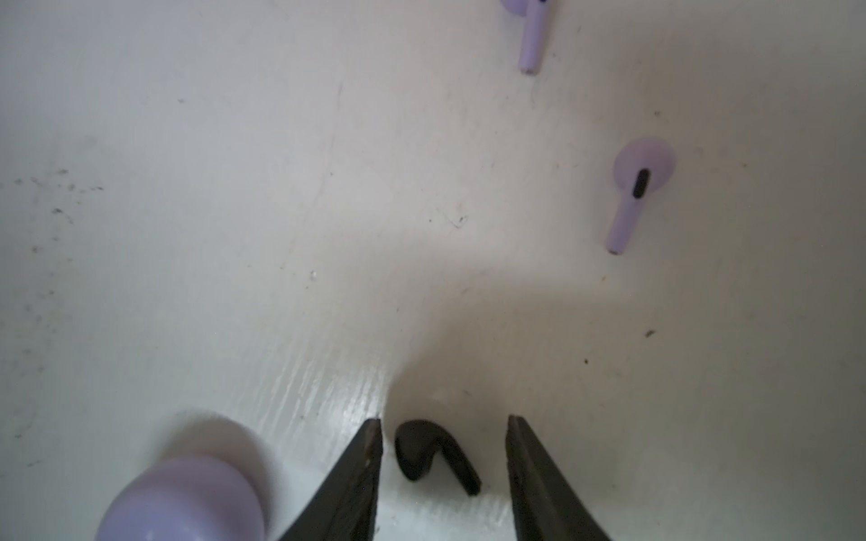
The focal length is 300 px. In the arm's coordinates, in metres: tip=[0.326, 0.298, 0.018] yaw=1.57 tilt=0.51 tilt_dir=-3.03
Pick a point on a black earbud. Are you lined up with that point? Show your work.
Black earbud: pixel (417, 446)
Going straight down, the gripper lands at: (441, 424)
Error right in the image ≈ -0.008 m
Error up in the image ≈ -0.006 m
Image right, in the arm's axes = (cos(yaw), sin(yaw)) = (cos(1.57), sin(1.57)) = (0.001, 1.000)
Image up, in the arm's axes = (-sin(yaw), cos(yaw)) = (-1.000, 0.001)
Move = error right × image right + error up × image up = -0.008 × (0.001, 1.000) + (-0.006) × (-1.000, 0.001) = (0.006, -0.008) m
New position = tip + move = (0.326, 0.298) + (0.006, -0.008) = (0.332, 0.290) m
Distance to move = √(0.006² + (-0.008)²) = 0.010 m
Lined up (within 0.02 m)? 0.010 < 0.02, so yes
